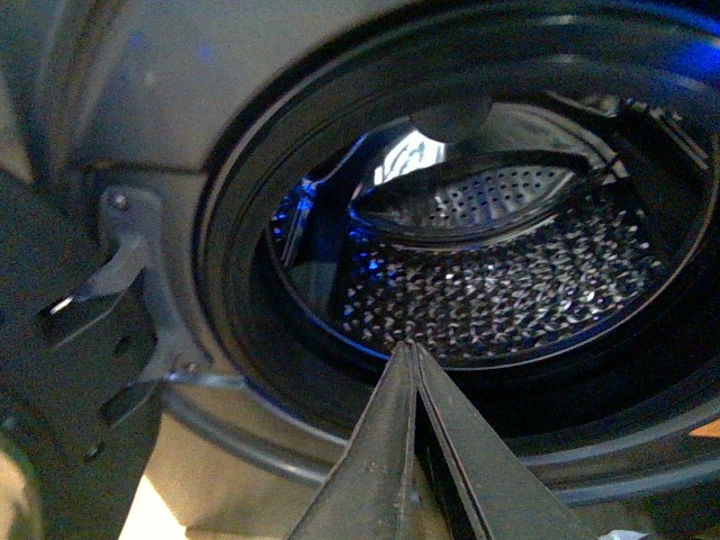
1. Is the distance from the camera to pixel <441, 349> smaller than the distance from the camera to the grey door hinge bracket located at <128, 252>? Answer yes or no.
no
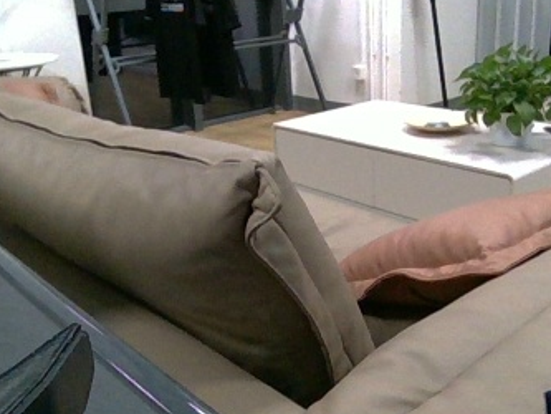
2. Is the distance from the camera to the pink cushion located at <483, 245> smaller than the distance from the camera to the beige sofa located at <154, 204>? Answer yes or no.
no
